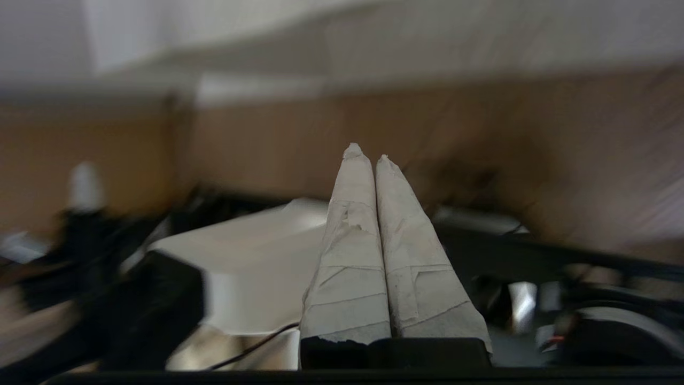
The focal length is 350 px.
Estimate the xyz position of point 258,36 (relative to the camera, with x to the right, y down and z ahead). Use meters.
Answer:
(-0.119, -0.225, 0.494)

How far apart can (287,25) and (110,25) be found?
560 millimetres

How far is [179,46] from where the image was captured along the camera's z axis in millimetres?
620

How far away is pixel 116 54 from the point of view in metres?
0.774

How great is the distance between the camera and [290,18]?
0.452m

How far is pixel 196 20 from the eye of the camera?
57.4 cm

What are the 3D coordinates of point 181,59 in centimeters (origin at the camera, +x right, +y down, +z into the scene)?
(-29.0, -24.3, 62.3)

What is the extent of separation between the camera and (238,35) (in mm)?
520

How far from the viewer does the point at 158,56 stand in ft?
2.200

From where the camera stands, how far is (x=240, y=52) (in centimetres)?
52.7

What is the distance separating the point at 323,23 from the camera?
1.387ft

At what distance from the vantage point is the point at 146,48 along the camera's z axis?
69.0 cm

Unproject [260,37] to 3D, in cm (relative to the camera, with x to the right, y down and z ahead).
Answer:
(-11.6, -22.3, 49.3)
